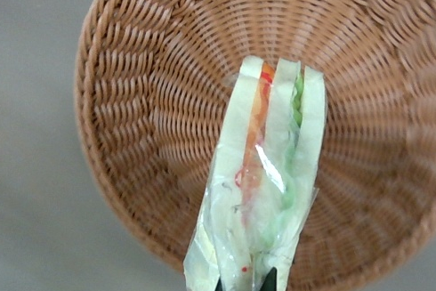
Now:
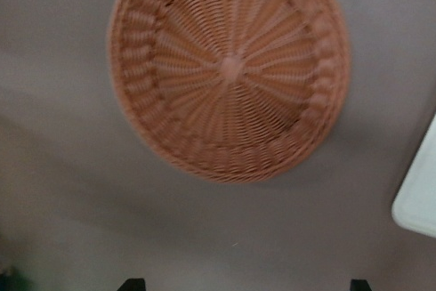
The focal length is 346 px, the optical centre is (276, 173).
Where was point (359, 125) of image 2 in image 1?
[431, 252]
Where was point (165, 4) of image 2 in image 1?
out of view
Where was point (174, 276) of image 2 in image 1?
out of view
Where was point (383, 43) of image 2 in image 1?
out of view
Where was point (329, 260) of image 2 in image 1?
out of view
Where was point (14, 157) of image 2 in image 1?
out of view
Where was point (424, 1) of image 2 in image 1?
out of view
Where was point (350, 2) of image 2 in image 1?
out of view
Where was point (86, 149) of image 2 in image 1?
[26, 166]
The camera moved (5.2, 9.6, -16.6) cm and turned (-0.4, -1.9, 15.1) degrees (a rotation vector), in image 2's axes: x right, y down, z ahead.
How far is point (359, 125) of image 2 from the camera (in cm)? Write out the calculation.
Match in image 1: (431, 252)
Lens distortion: small
Corrected for the turn = (431, 252) rotated by (0.4, 1.9, -15.1) degrees = (460, 206)
Parallax in x = 460 − 359 = 101 px
Pixels from centre = 460 − 276 = 184 px
Depth = (focal length × move right − pixels from centre × move ahead) ÷ parallax = (346 × 5.2 − 184 × (-16.6)) ÷ 101 = (1799.2 − (-3054.4)) ÷ 101 = 4853.6 ÷ 101 = 48.1 cm
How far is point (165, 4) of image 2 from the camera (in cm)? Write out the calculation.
Match in image 1: out of view, so can't triangulate
Depth by eye ≈ 43.4 cm
